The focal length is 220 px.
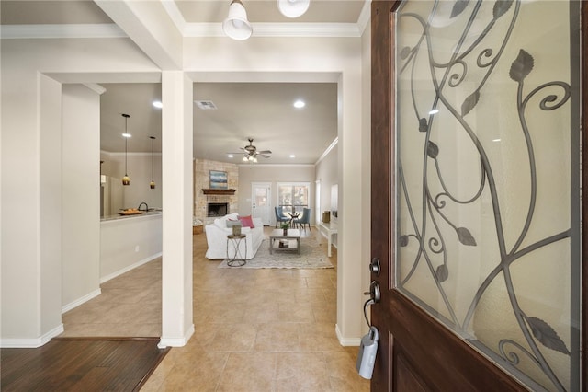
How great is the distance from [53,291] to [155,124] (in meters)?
3.48

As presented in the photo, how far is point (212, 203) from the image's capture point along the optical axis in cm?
885

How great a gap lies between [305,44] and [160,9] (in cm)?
113

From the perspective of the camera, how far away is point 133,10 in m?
1.32

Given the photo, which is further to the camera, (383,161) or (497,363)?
(383,161)

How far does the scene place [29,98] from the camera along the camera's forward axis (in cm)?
195

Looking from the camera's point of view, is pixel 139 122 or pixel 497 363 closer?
pixel 497 363

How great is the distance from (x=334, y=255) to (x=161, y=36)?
4596 millimetres

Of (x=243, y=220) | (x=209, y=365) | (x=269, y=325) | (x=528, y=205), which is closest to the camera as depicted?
(x=528, y=205)

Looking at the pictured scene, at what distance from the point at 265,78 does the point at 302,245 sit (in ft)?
14.9

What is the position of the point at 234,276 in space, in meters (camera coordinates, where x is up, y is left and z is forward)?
(-1.34, 0.99, 3.70)

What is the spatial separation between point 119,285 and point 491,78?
4.42m

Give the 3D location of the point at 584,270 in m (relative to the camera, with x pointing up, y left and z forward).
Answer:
(-0.13, -0.50, 0.38)

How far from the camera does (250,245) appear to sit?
15.2 feet

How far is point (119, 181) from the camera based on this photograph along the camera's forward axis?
7395 mm

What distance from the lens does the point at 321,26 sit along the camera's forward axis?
1.93 meters

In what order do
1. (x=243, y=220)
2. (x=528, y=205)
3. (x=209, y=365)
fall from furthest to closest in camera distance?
(x=243, y=220) > (x=209, y=365) > (x=528, y=205)

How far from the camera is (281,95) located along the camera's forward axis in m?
3.24

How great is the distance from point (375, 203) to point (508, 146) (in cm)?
52

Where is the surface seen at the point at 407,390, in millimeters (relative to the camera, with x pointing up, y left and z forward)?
(-670, -391, 767)

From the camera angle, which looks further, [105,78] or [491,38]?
[105,78]

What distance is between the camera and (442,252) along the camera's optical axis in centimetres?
71

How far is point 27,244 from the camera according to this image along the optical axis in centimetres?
194
